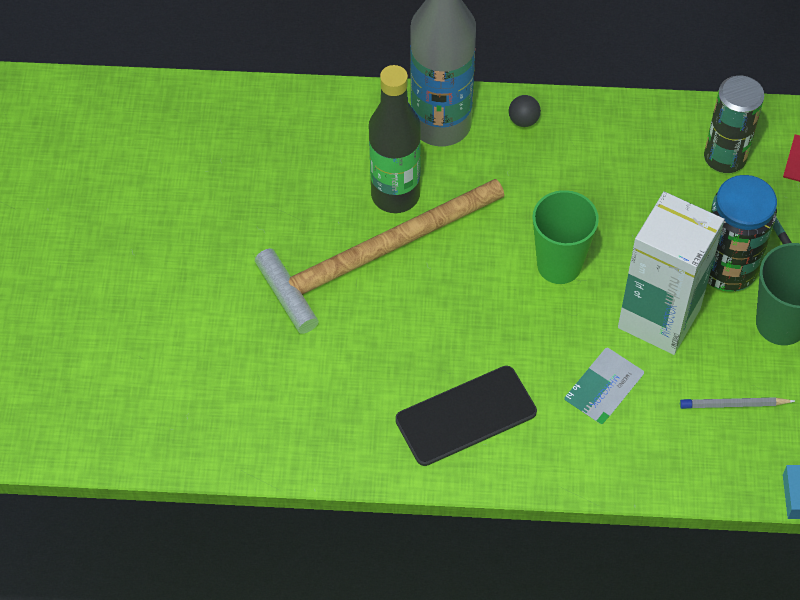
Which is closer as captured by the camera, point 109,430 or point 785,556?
point 109,430

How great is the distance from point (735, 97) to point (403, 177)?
398mm

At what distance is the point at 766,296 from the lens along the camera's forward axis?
2.025 meters

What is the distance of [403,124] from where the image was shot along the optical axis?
2064 mm

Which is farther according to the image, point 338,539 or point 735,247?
point 338,539

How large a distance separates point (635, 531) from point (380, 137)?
0.925 meters

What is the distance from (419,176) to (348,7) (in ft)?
3.778

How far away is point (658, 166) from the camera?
87.87 inches

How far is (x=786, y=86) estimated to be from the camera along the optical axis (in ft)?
10.356

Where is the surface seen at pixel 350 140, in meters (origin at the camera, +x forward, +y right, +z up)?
(2.255, -0.061, 0.198)

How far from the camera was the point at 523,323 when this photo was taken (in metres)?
2.120

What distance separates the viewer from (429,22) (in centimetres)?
207.3

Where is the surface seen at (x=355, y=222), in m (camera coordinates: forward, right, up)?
(2.193, -0.054, 0.093)

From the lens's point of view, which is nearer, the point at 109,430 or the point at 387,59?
the point at 109,430

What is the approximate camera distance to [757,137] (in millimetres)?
2253

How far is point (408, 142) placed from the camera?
208.2 centimetres

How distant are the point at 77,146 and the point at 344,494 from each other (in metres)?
0.581
